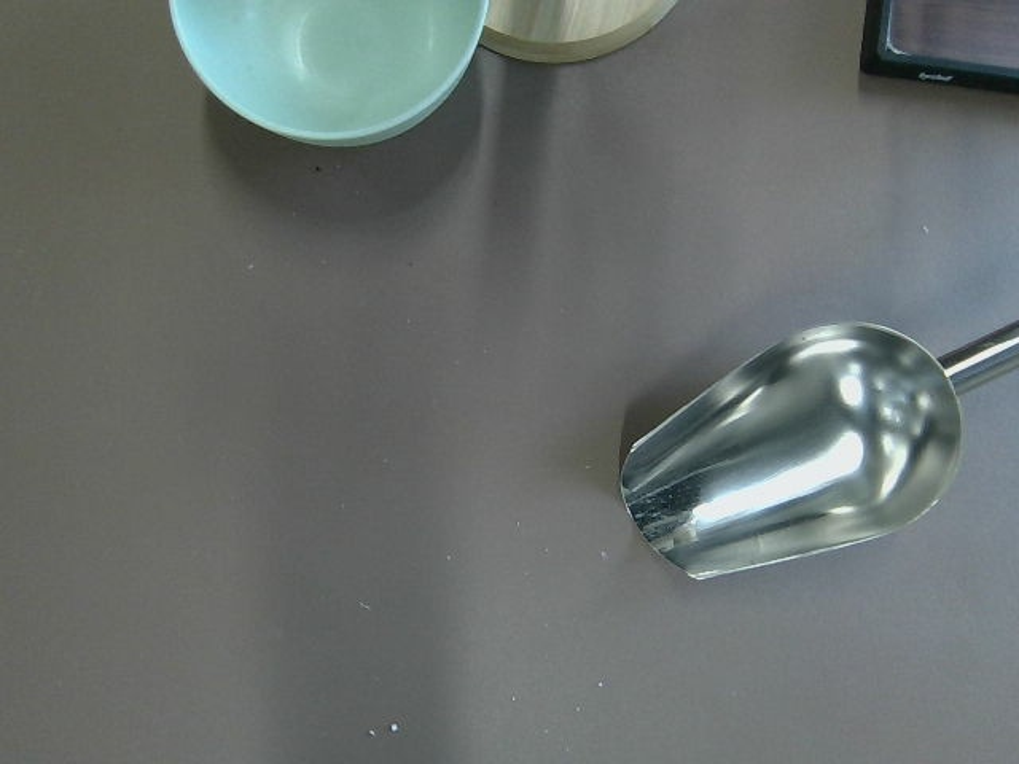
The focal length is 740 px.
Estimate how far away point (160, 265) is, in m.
0.36
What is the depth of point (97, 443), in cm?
36.1
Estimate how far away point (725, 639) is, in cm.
35.9
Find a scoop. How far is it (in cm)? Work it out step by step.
Pixel: (822, 444)
Edge pixels: (622, 486), (959, 406)
Span in the image = √((959 - 622)² + (486 - 406)²) = 346 px
Real span ≈ 15.4 cm
Depth = focal length · real span / span in the image = 740 · 15.4 / 346 = 32.9 cm
